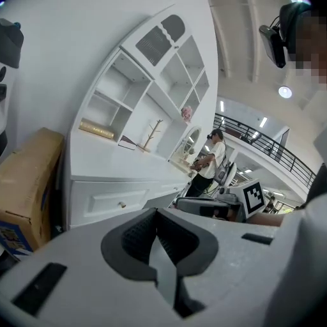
Could you tell me how far apart point column 139, row 73 and the small knob near column 120, row 204 really are? No need to be exact. Write numbers in words.
Answer:
seven hundred forty-six millimetres
In this photo, does the small knob near column 120, row 204 lie less than 800 millimetres from the point the shot was taken from?
Answer:
yes
Of point column 106, row 94 and point column 86, row 234, which one is farther from the camera?
Answer:
point column 106, row 94
what depth is point column 139, row 73 at
No need to be exact. Write numbers in words.
Answer:
four hundred sixty-two millimetres
